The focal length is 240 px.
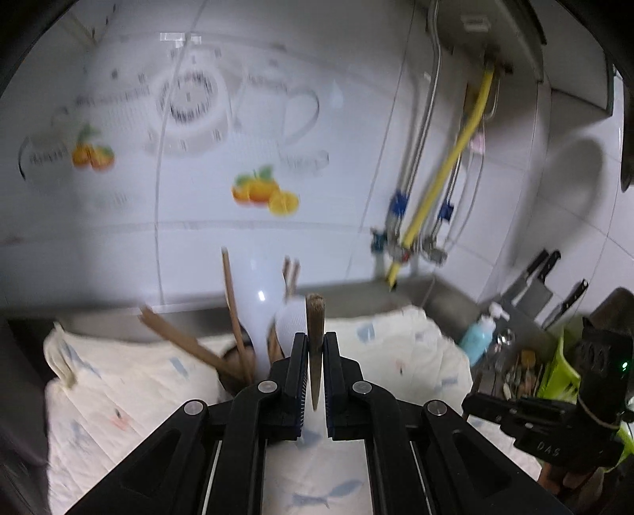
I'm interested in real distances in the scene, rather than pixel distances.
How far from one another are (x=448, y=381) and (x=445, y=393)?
3.6 centimetres

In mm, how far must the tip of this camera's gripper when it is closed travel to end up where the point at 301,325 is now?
142

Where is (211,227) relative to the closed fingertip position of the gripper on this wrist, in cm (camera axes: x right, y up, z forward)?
(-14.1, 9.8, 16.8)

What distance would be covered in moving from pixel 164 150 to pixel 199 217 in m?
0.102

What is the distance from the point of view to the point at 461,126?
400 mm

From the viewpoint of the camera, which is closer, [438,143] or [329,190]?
[329,190]

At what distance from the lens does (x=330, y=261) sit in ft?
1.425

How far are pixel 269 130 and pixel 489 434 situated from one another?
620 mm

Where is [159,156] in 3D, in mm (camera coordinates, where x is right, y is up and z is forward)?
(-186, 139, 217)

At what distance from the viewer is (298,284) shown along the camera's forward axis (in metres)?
0.425

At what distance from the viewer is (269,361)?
28.1cm

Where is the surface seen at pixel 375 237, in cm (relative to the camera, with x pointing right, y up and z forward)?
(11.0, 7.1, 45.2)

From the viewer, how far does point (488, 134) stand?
1.380ft

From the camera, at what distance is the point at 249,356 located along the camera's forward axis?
11.24 inches

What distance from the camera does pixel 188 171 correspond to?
9.72 inches

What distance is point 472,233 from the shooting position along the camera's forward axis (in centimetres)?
52.5

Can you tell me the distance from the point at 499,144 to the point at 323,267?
53.4cm

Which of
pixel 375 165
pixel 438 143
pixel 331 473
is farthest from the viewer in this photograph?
pixel 438 143

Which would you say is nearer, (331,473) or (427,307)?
(331,473)

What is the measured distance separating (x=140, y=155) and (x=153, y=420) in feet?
1.115

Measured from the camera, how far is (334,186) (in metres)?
0.360

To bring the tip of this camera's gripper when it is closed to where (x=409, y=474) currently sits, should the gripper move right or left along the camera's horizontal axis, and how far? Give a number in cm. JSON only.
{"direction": "right", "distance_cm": 2.3}

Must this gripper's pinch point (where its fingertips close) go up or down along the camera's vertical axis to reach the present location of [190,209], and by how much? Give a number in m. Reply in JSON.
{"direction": "up", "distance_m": 0.118}

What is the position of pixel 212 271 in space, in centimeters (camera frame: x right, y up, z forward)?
(-15.3, 0.5, 33.2)

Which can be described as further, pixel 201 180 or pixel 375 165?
pixel 375 165

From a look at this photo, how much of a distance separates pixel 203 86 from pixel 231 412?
1.028 ft

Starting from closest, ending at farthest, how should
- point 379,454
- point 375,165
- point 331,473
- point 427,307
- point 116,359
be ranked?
point 379,454 < point 331,473 < point 116,359 < point 375,165 < point 427,307
